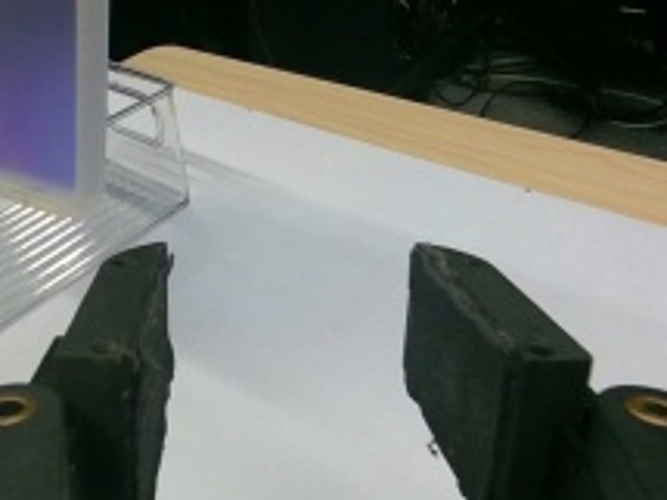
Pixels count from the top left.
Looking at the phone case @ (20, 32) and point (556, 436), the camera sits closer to point (556, 436).
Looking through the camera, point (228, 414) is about 26.4 cm away.
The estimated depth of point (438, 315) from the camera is 9.4 cm.
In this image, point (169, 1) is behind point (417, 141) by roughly 100.4 cm.
